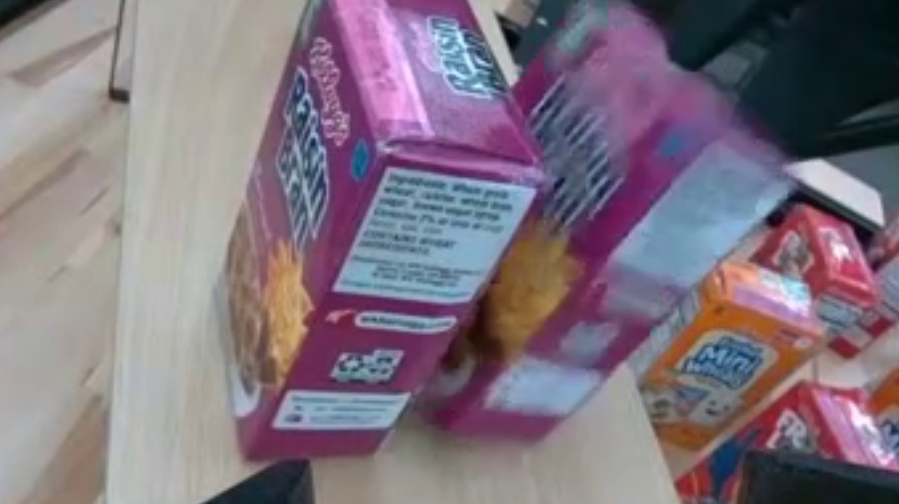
Is the orange box @ column 741, row 335 within the 20 inches mark from the gripper's fingertips when measured in a straight line? Answer: yes
Along the image's horizontal axis, which side of the pink box @ column 399, row 176 do the jaws fall on? Answer: right
Approaching the pink box @ column 399, row 176: gripper up or down in frame? Answer: up
Seen from the camera, does the pink box @ column 399, row 176 appear closer or farther than the orange box @ column 741, row 335? Answer: closer
